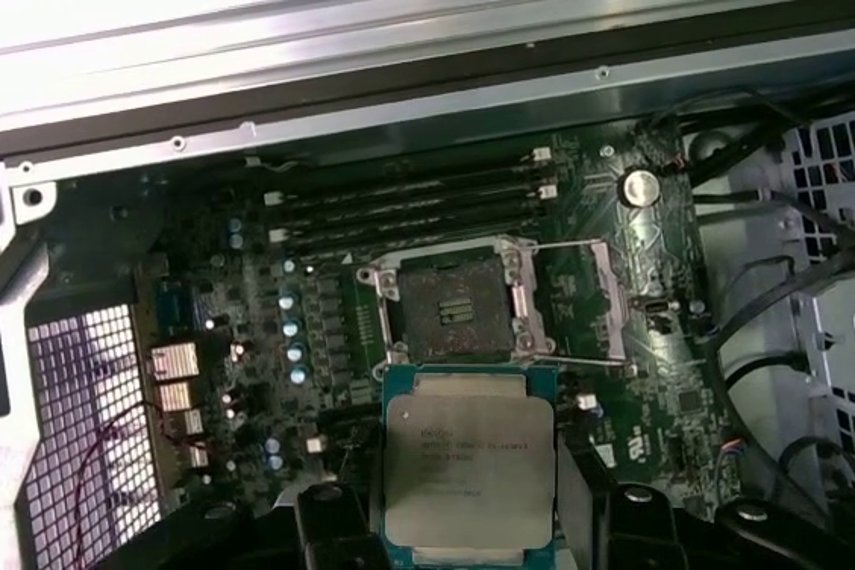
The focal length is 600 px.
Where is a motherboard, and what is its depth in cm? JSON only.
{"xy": [306, 278], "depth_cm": 33.8}
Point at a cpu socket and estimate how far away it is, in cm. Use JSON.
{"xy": [458, 297], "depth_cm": 33.6}
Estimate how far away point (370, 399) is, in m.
0.336
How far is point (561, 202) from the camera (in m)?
0.340
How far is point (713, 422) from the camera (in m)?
0.336
